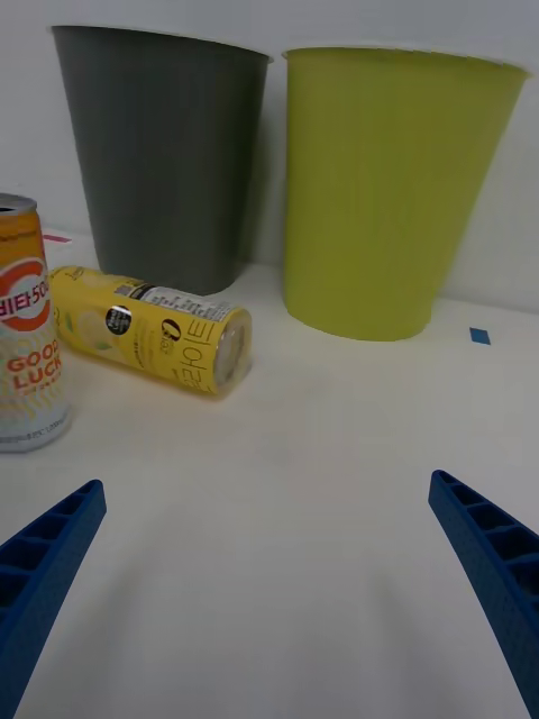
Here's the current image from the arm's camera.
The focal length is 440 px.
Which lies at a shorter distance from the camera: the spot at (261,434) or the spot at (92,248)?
The spot at (261,434).

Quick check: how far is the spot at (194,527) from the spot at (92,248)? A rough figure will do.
484 mm.

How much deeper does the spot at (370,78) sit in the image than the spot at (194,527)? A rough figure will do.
87 mm.

